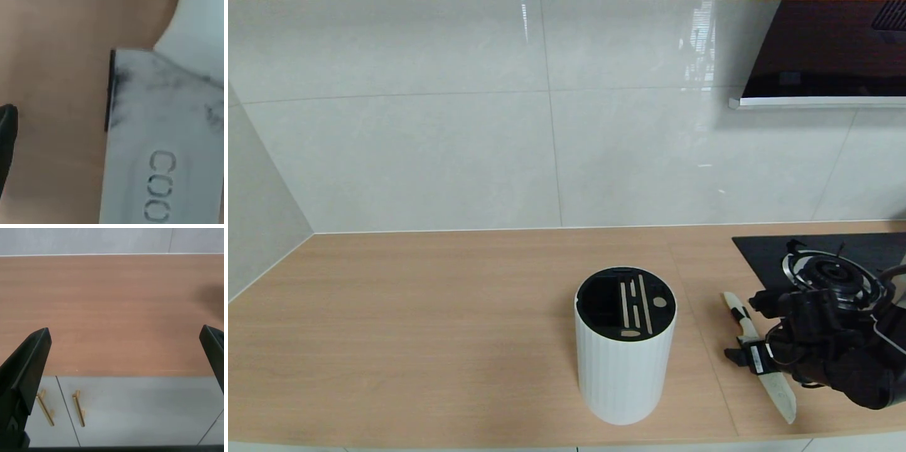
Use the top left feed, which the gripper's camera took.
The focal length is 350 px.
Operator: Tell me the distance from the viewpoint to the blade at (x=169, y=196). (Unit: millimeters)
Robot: approx. 118 mm
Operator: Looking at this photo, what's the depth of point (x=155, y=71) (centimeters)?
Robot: approx. 12.3 cm
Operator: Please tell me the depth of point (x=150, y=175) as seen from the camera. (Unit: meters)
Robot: approx. 0.119 m
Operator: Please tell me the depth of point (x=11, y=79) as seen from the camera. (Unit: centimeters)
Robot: approx. 14.8 cm
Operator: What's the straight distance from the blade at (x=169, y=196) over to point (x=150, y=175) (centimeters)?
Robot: approx. 1.0 cm
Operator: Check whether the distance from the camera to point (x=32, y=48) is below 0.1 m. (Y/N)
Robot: N
